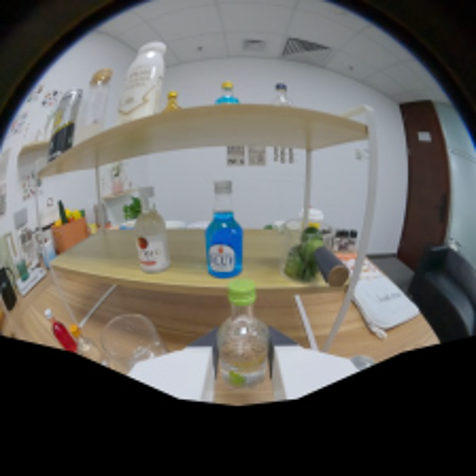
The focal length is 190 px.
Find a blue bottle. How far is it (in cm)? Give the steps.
Location: (224, 245)
Opposite edges: (224, 181), (224, 277)
Size in pixels = 277 − 181 = 96 px
Actual size ≈ 9.7 cm
Depth = focal length × actual size / size in pixels = 190 × 9.7 / 96 = 19.2 cm
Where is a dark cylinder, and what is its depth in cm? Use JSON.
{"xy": [332, 266], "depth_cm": 12.4}
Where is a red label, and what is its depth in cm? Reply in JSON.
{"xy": [143, 243], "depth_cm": 18.4}
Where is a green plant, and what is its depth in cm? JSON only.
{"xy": [304, 260], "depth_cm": 17.4}
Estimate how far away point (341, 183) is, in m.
1.86
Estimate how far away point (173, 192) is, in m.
1.96
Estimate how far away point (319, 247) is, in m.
0.16
